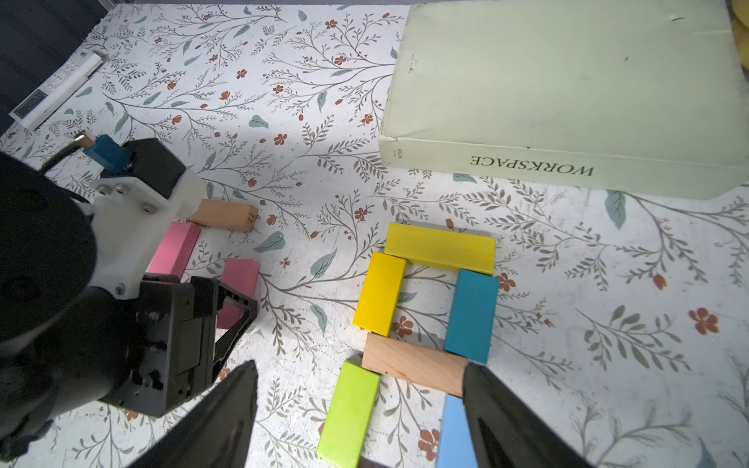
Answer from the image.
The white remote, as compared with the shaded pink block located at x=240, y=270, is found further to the left in the image.
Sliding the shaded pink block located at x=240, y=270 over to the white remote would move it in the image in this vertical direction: up.
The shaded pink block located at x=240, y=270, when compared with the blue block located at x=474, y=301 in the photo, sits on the left.
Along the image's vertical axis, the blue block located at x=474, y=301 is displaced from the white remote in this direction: down.
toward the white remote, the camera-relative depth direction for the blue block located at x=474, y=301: farther
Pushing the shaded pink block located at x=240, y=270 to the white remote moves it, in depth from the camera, farther
